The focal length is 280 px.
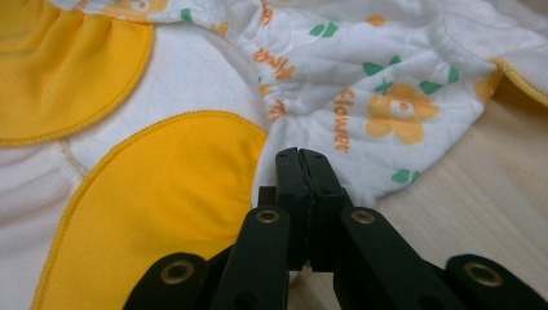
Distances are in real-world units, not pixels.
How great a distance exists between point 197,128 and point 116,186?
3.3cm

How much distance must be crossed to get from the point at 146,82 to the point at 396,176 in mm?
105

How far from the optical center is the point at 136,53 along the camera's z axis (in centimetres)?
13.0

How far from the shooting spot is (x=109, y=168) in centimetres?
9.7

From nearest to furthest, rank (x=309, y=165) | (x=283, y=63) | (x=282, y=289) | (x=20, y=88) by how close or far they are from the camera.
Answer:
1. (x=282, y=289)
2. (x=309, y=165)
3. (x=283, y=63)
4. (x=20, y=88)

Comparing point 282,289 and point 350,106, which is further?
point 350,106

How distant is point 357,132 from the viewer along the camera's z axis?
0.327 feet

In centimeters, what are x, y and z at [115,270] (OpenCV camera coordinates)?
(-4.9, 3.6, 8.6)

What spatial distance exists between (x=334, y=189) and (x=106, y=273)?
0.243ft

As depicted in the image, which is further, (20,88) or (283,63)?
(20,88)

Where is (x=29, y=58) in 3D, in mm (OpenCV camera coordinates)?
(-120, -47, 137)

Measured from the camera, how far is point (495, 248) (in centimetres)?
10.4

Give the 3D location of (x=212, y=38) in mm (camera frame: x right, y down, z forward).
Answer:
(-28, -53, 127)

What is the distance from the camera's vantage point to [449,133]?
9.8cm

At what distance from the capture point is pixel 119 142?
0.351 feet

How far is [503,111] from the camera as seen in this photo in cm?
12.0

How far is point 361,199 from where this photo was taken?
3.64 inches

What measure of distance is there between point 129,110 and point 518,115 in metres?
0.164

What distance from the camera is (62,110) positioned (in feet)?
0.424

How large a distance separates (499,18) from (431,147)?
0.258ft

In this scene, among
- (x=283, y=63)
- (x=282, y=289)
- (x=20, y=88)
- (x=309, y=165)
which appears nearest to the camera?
(x=282, y=289)

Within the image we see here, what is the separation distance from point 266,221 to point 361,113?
5.8cm

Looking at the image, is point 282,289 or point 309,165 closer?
point 282,289
